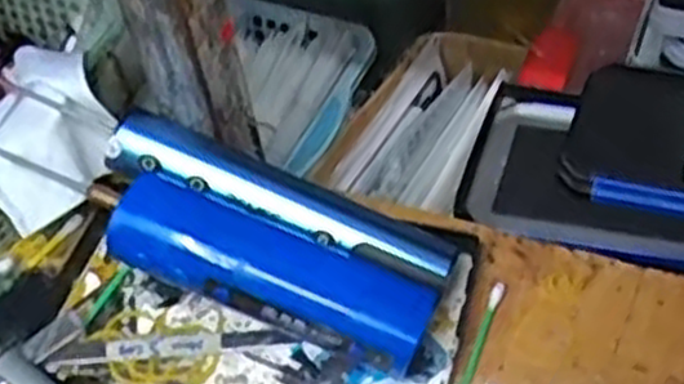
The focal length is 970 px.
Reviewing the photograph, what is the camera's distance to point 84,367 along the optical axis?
0.420 meters

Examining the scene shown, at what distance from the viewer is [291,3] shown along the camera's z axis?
0.727 m

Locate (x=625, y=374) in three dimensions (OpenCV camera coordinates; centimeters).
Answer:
(11.8, 7.6, 39.6)

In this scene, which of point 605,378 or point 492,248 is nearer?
point 605,378

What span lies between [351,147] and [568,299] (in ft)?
0.702

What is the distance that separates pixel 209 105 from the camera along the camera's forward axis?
1.369 ft

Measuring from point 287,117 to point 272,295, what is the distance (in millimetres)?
273

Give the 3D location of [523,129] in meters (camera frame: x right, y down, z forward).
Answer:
(0.096, -0.033, 0.504)

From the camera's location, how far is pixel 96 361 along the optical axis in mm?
421

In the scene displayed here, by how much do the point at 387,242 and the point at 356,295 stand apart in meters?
0.031

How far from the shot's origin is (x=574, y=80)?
0.519 m

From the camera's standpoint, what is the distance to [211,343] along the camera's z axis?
1.393 ft

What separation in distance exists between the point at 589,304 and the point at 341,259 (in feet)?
0.362

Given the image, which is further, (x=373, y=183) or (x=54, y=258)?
(x=373, y=183)

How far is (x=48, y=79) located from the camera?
0.433 metres

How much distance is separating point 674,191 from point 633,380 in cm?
9.9

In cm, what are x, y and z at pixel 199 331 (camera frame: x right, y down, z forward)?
(-6.1, 6.0, 43.3)

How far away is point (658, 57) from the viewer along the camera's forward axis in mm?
504

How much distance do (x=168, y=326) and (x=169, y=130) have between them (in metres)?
0.086

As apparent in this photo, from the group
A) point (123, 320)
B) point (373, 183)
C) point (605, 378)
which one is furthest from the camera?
point (373, 183)

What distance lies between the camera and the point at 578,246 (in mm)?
445

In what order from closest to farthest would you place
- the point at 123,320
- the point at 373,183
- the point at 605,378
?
the point at 605,378 < the point at 123,320 < the point at 373,183
